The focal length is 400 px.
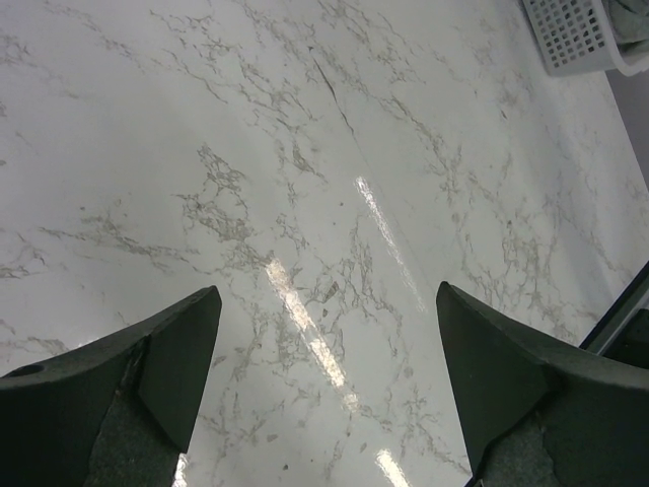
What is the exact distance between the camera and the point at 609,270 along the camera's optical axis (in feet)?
2.097

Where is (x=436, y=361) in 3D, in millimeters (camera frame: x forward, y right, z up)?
(467, 125, -137)

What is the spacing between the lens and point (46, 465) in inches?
2.47

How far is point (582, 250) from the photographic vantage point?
1.994 feet

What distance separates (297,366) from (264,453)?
0.084 m

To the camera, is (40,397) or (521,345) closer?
(40,397)

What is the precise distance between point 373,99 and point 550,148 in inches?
12.26

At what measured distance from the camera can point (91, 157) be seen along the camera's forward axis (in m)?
0.319

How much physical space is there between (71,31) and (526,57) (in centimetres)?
56.7

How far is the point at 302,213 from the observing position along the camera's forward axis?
400 millimetres

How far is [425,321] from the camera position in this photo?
463 mm

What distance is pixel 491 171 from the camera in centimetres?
52.6

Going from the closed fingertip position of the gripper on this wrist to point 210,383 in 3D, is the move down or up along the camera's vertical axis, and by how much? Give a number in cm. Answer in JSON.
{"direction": "down", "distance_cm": 10.4}

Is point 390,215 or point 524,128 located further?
point 524,128

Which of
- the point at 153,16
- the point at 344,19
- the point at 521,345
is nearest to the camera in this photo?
the point at 521,345

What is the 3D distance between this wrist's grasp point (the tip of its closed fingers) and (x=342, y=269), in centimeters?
26.8

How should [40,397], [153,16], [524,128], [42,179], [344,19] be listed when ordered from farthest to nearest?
[524,128]
[344,19]
[153,16]
[42,179]
[40,397]

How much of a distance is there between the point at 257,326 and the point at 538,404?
0.319 meters

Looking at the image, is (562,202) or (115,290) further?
(562,202)

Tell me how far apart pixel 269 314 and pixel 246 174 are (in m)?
0.135

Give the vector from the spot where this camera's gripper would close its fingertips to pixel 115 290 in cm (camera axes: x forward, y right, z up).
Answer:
(17.3, -17.4, -1.9)

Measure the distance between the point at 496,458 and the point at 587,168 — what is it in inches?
26.32

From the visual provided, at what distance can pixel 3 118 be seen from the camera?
295 millimetres

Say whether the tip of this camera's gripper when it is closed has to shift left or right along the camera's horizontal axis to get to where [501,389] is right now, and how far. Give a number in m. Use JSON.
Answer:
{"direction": "right", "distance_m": 0.042}

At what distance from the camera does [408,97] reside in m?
0.469

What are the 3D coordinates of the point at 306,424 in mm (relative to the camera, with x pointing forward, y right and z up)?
(390, -23, -177)

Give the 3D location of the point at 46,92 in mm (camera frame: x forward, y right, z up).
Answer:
(308, -223, 119)
